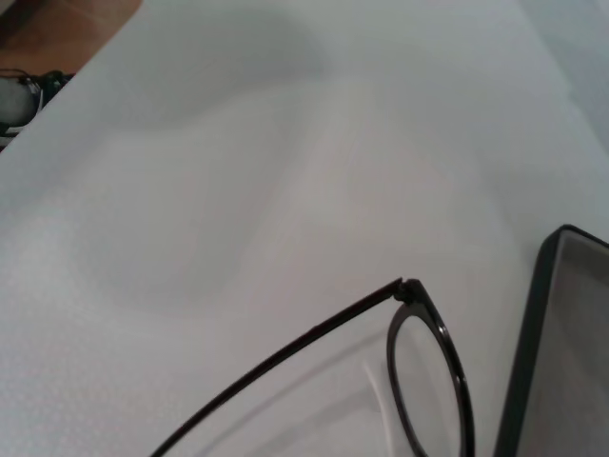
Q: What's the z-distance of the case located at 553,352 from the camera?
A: The case located at 553,352 sits about 26.8 cm away.
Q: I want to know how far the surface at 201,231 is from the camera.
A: 25.1 cm from the camera.
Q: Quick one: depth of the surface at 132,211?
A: Maybe 24.7 cm.
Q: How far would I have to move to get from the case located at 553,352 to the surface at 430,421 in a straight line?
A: I'd say 7.1 cm.
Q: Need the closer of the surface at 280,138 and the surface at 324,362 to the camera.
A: That's the surface at 324,362.
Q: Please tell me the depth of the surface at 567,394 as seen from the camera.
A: I'd estimate 26.1 cm.
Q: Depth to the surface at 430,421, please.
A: It's about 24.2 cm away.
